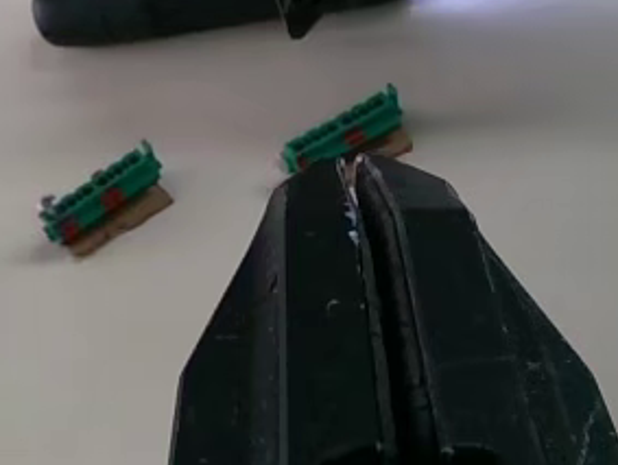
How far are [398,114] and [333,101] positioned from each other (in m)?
0.036

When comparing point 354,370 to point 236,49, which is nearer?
point 354,370

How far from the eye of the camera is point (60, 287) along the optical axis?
308mm

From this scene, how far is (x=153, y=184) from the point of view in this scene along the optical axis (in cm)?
32.5

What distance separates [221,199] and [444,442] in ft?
0.876

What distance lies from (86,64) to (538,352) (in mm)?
347

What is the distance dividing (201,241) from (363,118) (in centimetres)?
7.3

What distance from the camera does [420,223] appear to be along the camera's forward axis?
0.251 feet

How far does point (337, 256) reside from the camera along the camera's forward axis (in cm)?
7.4

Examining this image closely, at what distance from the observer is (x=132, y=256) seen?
0.311 metres

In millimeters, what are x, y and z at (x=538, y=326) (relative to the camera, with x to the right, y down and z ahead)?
(18, 7, 70)

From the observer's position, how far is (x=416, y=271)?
7.1cm

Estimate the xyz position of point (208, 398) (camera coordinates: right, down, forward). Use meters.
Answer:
(-0.007, 0.012, 0.065)

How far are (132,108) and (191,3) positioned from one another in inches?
2.03

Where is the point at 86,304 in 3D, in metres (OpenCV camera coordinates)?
(-0.078, 0.025, 0.301)

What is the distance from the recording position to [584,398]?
0.217ft

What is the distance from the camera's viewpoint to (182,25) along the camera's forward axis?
36.6cm

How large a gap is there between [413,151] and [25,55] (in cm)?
19.4

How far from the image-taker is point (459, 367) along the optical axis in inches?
2.53
